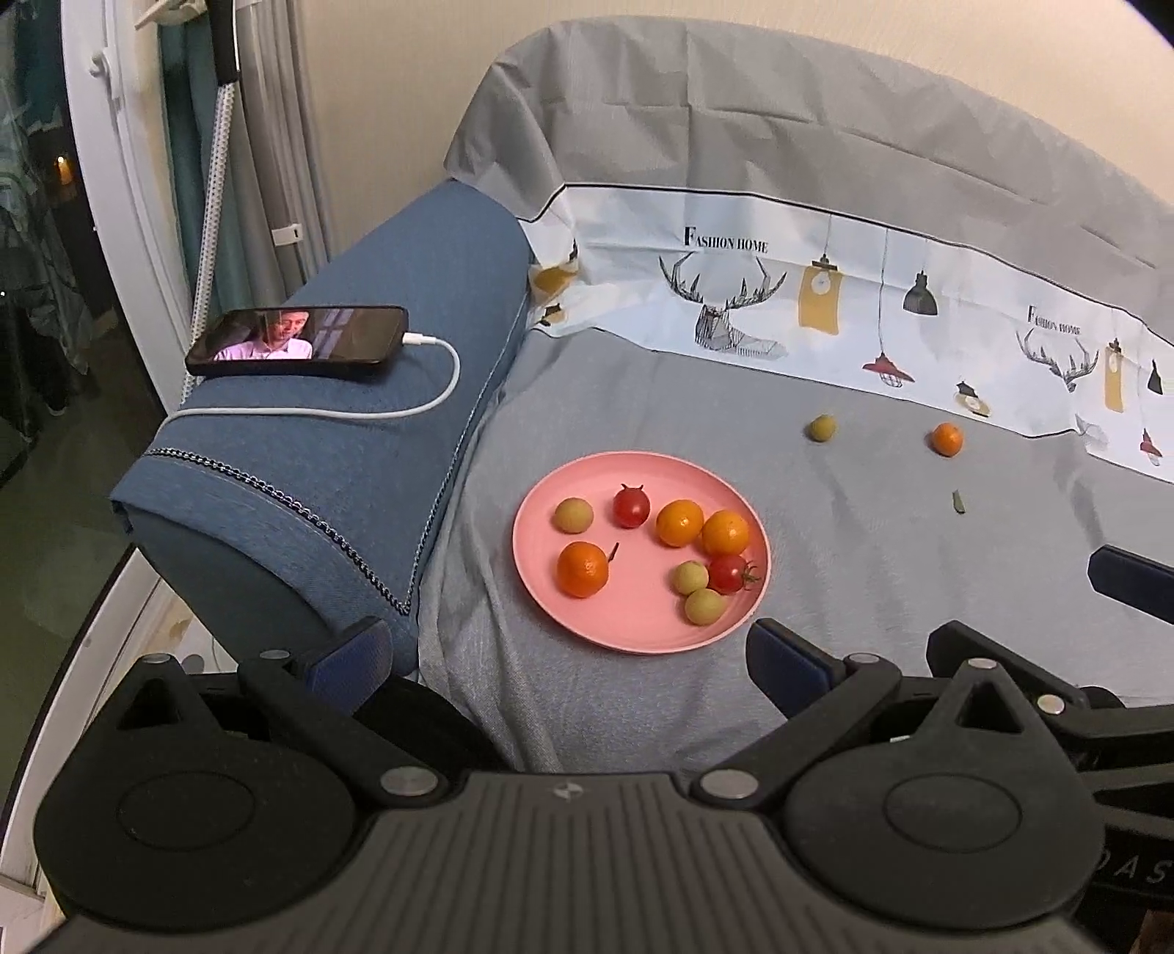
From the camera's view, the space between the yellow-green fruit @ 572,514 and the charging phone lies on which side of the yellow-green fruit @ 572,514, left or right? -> Left
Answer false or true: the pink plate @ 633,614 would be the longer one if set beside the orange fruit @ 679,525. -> True
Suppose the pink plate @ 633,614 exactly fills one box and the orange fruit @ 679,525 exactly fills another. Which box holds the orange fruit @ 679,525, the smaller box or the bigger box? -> The smaller box
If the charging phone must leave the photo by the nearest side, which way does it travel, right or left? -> Left
